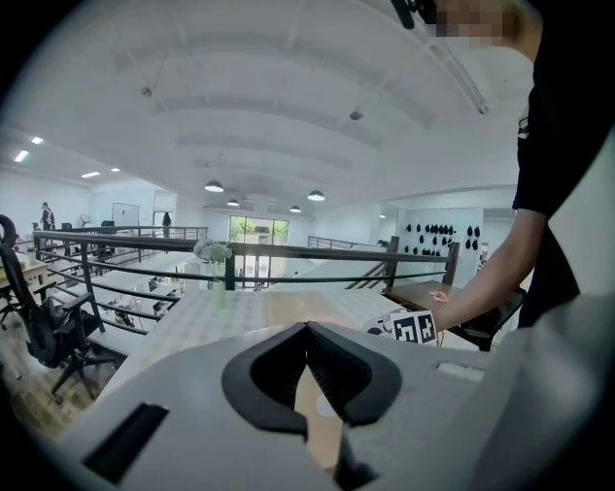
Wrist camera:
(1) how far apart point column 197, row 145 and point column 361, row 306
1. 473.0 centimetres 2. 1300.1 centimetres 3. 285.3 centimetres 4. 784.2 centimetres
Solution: 1. 473.0 centimetres
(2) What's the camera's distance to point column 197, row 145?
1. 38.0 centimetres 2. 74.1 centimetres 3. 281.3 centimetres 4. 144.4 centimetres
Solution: 3. 281.3 centimetres
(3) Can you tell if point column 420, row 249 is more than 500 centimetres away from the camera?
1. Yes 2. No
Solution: 2. No
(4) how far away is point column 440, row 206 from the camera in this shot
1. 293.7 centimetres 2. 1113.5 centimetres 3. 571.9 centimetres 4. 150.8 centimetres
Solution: 1. 293.7 centimetres
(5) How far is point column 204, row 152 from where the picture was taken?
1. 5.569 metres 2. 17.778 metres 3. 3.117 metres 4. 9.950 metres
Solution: 3. 3.117 metres
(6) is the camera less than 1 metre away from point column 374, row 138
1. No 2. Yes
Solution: 1. No
